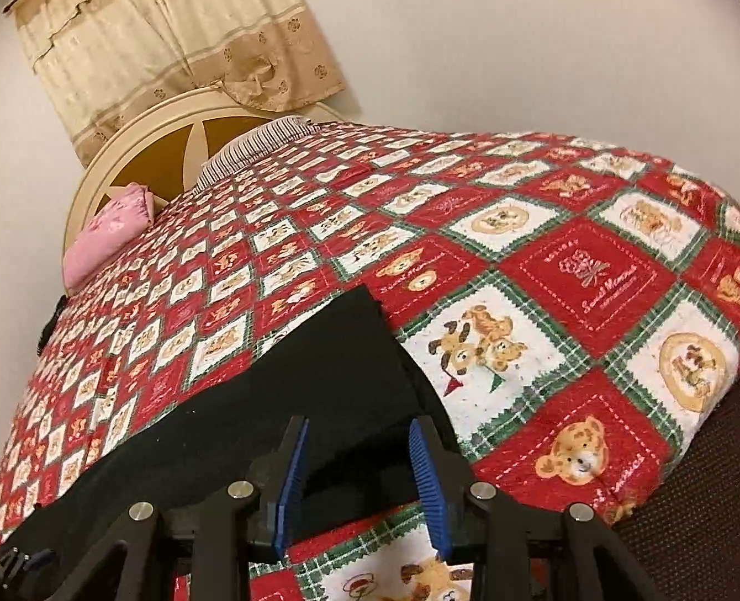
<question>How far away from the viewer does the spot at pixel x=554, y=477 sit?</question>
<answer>115 millimetres</answer>
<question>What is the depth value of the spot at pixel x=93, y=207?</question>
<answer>1383 millimetres</answer>
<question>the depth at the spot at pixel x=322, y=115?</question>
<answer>1643 millimetres</answer>
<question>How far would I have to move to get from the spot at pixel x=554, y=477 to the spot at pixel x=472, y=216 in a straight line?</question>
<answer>231 millimetres</answer>
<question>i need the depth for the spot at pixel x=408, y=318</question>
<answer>212 millimetres</answer>
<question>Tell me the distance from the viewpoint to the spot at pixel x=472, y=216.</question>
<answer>291 millimetres</answer>
